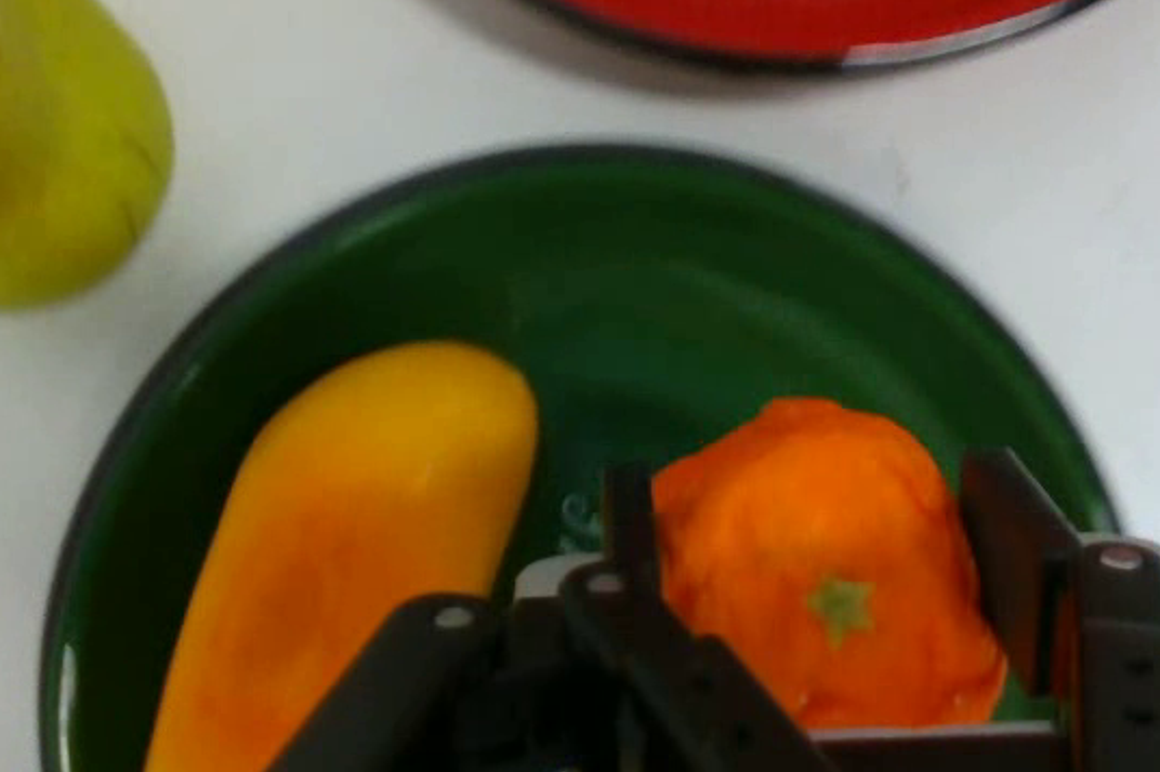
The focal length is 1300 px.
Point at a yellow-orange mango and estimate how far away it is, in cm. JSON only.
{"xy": [330, 571], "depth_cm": 24.6}
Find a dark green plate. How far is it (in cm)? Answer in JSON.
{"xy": [775, 264], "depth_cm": 28.6}
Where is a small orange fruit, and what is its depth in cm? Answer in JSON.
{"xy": [827, 558], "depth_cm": 17.8}
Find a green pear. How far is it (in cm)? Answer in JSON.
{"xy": [29, 115], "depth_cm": 23.9}
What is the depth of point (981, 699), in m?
0.176
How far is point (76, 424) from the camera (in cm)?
30.0
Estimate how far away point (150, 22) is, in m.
0.308
